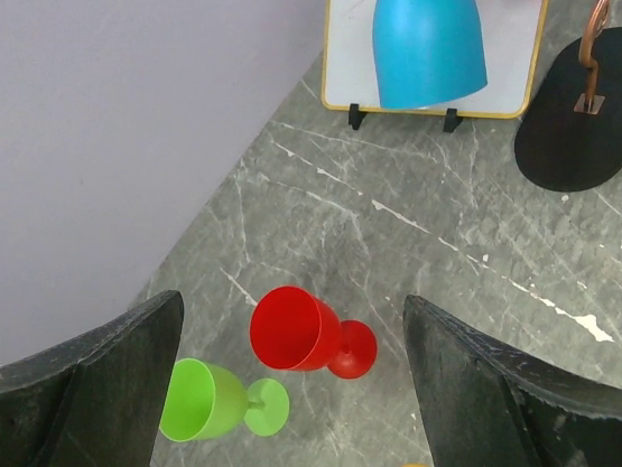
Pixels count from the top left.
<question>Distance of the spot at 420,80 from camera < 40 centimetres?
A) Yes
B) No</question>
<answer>A)</answer>
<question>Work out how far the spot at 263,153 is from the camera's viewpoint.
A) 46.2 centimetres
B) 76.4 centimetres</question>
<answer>B)</answer>
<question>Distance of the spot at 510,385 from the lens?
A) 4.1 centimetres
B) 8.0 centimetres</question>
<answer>B)</answer>
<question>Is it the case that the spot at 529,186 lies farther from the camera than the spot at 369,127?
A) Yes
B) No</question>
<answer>B)</answer>
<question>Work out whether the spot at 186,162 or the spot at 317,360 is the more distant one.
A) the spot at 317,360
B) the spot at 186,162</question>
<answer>B)</answer>
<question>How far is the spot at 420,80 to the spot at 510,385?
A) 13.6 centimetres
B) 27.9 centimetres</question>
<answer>B)</answer>
